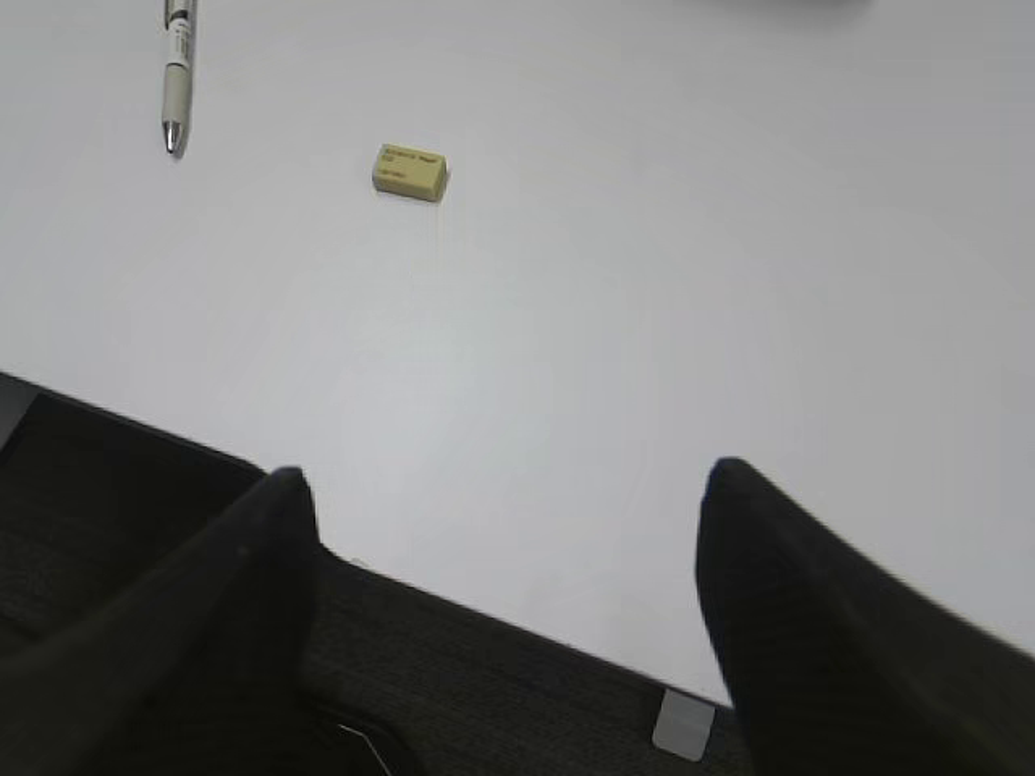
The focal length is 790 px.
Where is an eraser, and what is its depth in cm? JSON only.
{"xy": [405, 170], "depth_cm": 38.1}
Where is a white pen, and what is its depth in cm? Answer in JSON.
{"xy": [173, 141], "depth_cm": 39.9}
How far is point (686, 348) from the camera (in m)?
0.352
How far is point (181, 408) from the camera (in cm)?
34.0
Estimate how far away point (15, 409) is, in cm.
102.4
